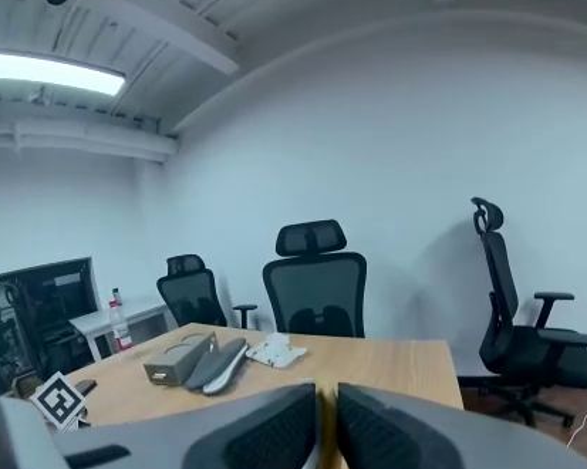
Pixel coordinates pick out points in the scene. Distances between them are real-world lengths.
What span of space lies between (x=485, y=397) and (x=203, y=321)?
2.176 meters

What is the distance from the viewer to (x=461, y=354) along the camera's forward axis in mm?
972

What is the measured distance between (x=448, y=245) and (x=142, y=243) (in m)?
3.160

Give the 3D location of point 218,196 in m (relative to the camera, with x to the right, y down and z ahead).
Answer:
(-0.704, -0.363, 2.033)

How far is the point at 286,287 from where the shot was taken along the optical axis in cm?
106.2

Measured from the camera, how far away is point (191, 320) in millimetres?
1563

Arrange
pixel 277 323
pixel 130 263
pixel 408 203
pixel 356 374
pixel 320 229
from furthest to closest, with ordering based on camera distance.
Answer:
pixel 130 263 > pixel 408 203 > pixel 320 229 > pixel 277 323 > pixel 356 374

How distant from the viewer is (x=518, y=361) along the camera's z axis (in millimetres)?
500

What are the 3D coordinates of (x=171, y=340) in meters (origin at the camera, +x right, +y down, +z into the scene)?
(-0.560, 0.441, 0.828)

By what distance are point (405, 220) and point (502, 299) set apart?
719 mm

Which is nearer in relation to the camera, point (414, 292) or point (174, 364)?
point (174, 364)

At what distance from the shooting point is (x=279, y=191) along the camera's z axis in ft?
5.546

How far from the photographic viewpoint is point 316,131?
5.045 feet

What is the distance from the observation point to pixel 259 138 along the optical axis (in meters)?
1.795

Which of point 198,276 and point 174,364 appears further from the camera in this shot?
point 198,276

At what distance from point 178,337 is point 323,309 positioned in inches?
27.62

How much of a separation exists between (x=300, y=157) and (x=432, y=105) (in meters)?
0.958

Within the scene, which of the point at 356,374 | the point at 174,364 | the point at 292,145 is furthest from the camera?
the point at 292,145

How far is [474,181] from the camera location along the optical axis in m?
1.027

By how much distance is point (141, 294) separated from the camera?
7.740 ft

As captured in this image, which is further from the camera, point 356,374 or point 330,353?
point 330,353

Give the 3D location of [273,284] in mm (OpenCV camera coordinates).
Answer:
(-105, 254, 1076)

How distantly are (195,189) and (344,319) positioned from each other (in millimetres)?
1987
